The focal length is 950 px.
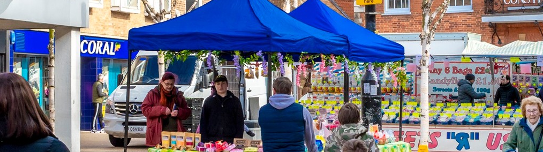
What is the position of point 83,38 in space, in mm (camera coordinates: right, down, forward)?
(-4814, -968, 24502)

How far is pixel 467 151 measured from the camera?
17.2 metres

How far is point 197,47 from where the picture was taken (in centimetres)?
993

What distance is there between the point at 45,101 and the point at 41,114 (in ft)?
69.9

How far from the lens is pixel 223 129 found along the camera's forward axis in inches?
419

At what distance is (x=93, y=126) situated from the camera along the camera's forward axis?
24.6 m

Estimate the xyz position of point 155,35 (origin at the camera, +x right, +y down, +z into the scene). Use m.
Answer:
(-1.24, -0.44, 10.17)

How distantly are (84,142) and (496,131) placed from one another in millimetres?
9267

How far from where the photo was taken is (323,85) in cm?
2052

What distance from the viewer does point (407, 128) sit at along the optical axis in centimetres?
1784

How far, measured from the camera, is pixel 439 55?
62.6 ft

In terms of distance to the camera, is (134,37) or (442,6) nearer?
(134,37)

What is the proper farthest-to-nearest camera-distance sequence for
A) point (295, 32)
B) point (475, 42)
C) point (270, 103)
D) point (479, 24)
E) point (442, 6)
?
point (479, 24) → point (475, 42) → point (442, 6) → point (295, 32) → point (270, 103)

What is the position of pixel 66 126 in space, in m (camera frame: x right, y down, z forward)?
(-3.12, 0.77, 14.50)

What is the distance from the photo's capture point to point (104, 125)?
19.4 meters

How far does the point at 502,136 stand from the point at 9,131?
46.0 ft

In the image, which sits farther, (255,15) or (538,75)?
(538,75)

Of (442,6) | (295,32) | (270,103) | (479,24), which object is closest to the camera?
(270,103)

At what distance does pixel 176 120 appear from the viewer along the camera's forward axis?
11577 millimetres

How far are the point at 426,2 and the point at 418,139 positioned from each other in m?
2.56

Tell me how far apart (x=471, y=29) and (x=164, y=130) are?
2001cm

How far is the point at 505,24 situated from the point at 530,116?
21913 mm

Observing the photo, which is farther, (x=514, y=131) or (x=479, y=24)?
(x=479, y=24)
